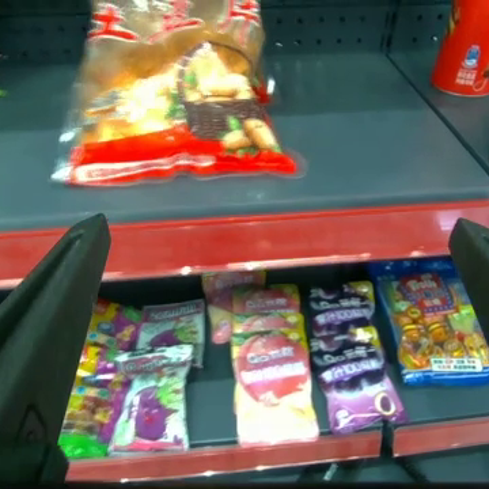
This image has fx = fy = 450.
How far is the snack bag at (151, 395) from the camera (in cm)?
62.1
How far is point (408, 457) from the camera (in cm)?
93.4
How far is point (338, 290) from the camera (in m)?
0.77
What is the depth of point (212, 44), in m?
0.33
